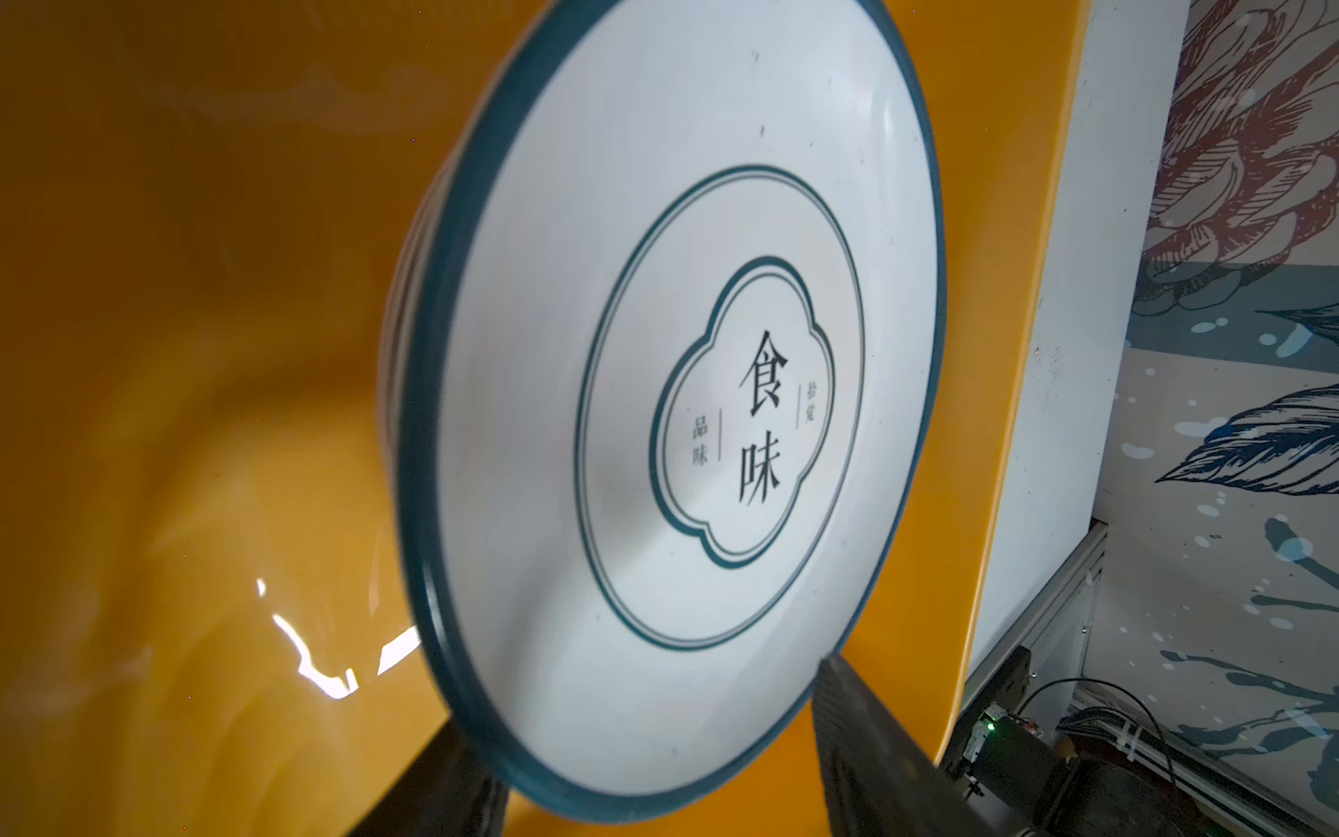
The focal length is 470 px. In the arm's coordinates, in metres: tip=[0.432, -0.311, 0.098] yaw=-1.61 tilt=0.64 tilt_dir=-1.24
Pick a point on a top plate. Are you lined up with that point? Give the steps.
Top plate: pixel (687, 397)
Spot straight below the gripper: (636, 639)
Gap right in the image ≈ 0.021 m
Gap up in the image ≈ 0.047 m
Image right, in the arm's axes = (cos(yaw), sin(yaw)) = (cos(-1.61), sin(-1.61)) = (-0.039, -0.999)
Image up, in the arm's axes = (-sin(yaw), cos(yaw)) = (0.999, -0.039)
Move = gap right × image right + gap up × image up = 0.021 × (-0.039, -0.999) + 0.047 × (0.999, -0.039) = (0.046, -0.023) m
Goal = tip + move = (0.432, -0.311) + (0.046, -0.023) = (0.478, -0.334) m
Length of the move = √(0.046² + (-0.023)²) = 0.051 m
Lined up (within 0.02 m)? 0.051 ≥ 0.02, so no
